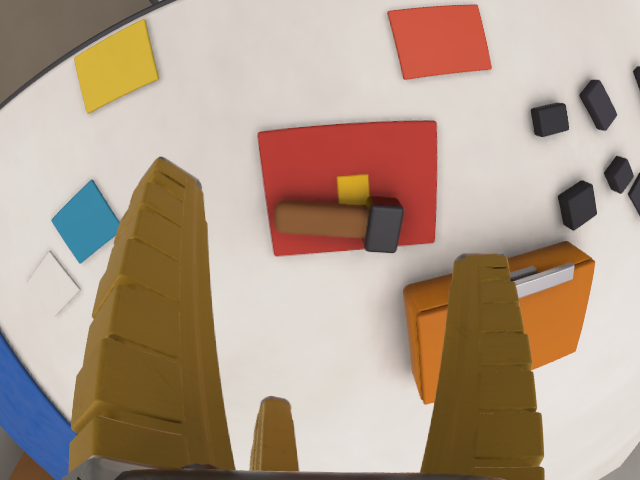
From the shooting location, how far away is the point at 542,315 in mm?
295

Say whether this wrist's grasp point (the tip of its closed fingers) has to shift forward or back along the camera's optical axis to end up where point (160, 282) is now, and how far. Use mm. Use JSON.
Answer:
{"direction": "back", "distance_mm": 72}

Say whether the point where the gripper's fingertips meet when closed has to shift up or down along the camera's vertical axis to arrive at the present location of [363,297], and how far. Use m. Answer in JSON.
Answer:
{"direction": "down", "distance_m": 0.035}

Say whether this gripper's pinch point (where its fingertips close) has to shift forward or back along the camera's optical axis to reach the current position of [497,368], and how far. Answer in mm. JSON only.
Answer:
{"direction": "back", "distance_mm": 65}

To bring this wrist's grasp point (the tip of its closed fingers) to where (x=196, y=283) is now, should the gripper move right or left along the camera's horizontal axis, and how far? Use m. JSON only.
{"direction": "left", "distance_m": 0.025}

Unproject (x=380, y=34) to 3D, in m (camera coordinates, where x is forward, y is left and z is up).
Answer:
(0.246, -0.052, 0.177)

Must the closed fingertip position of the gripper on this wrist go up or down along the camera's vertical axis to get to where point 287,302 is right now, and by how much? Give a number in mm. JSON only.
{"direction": "down", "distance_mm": 41}

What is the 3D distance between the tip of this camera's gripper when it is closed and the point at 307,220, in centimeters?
15.3

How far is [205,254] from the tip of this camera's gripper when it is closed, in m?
0.059

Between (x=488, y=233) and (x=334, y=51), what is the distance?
0.772 ft

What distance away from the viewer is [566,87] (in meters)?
0.256

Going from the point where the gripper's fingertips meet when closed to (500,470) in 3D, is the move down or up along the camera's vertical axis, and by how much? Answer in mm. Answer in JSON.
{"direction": "down", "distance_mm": 18}

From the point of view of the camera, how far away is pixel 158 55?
0.808 feet

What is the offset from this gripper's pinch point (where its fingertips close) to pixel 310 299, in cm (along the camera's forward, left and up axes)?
(21.2, 0.6, -3.7)

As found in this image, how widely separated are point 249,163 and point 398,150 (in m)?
0.133

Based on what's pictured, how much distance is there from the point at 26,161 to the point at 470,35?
490 mm

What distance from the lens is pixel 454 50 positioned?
24.6 centimetres

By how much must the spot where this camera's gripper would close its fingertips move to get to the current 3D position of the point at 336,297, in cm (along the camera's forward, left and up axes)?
(21.2, -2.1, -3.5)

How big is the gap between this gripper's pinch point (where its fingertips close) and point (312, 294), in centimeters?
21.2

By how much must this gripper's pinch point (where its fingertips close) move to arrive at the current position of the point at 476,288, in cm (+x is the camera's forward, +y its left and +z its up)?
(-3.3, -5.5, 0.9)
